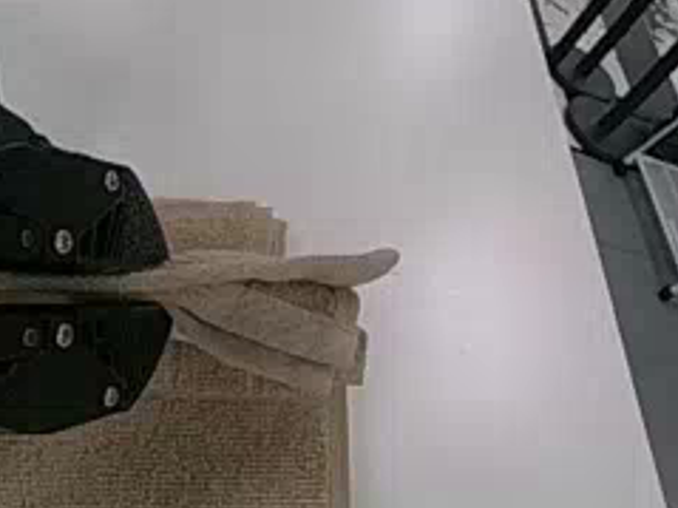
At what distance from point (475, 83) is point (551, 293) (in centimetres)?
21.0

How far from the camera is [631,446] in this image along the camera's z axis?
1.209ft

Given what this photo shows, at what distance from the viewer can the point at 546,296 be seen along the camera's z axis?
1.370ft

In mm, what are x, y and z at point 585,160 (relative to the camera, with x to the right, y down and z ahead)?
(861, -326, 2110)

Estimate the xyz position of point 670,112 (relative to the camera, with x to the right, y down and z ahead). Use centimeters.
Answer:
(139.1, -59.5, 251.5)

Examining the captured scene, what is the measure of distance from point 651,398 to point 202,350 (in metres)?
1.615

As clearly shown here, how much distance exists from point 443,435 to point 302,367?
0.101 meters

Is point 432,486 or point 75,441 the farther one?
point 432,486

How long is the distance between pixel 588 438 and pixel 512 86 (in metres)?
0.325

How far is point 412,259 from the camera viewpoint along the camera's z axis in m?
0.395

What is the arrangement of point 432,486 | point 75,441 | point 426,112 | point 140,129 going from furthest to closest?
point 426,112
point 140,129
point 432,486
point 75,441

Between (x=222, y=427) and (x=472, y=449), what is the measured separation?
0.142 meters

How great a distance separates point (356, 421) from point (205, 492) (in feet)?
0.301

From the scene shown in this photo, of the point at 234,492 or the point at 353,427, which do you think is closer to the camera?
the point at 234,492

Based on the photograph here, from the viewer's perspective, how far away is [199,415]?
26.9 centimetres

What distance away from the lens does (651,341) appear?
1.704 metres

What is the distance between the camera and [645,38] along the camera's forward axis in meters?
2.921

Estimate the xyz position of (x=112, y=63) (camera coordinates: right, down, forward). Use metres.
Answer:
(-0.141, -0.118, 0.398)

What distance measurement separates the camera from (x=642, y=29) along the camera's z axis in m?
2.957

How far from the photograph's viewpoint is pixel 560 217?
0.471 meters

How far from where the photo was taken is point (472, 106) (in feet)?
1.687

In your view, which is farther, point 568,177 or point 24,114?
point 568,177

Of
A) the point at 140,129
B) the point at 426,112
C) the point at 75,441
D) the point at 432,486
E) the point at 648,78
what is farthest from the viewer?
the point at 648,78
